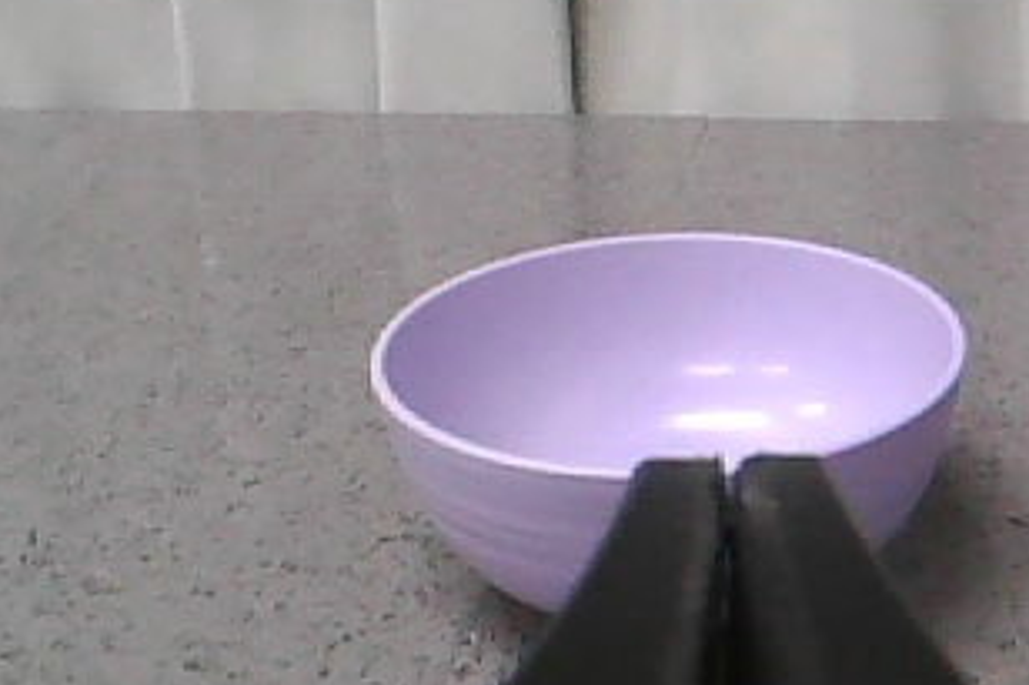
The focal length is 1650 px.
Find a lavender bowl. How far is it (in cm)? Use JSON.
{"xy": [559, 365], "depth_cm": 41.8}
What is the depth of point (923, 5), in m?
0.746
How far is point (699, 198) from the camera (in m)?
0.650
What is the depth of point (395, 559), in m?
0.394
